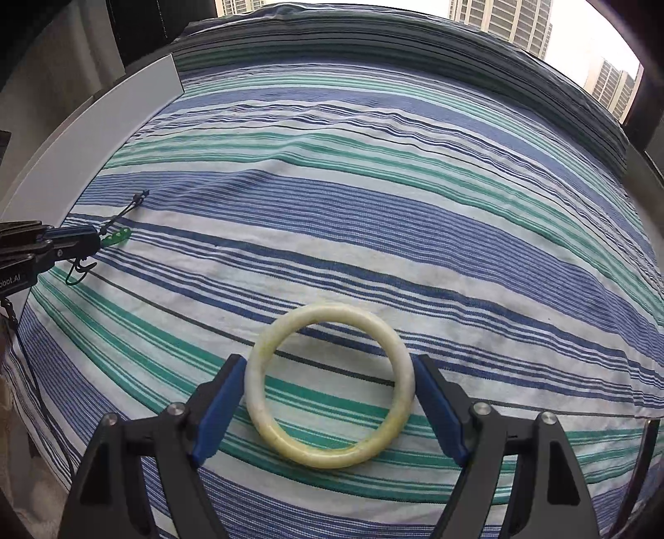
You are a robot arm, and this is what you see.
What's the distance to the spot at (179, 208) from the camera position (meters)? Answer in JSON.

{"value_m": 0.168}

What's the distance to the spot at (518, 289) from the camera position (meters)? Answer in JSON.

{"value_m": 0.130}

What's the distance to the spot at (372, 411) from the camera position (meters)? Answer in JSON.

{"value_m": 0.107}

What's the distance to the spot at (451, 324) from the camera position (meters)? Answer in JSON.

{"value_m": 0.123}

What's the distance to the spot at (432, 148) from the camera position (meters)? Answer in JSON.

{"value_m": 0.193}

What's the distance to the spot at (238, 364) from the camera position (meters)? Answer in JSON.

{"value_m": 0.101}

So how far away from us is the spot at (271, 418) in this picture (meters)? Answer in JSON.

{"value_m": 0.099}

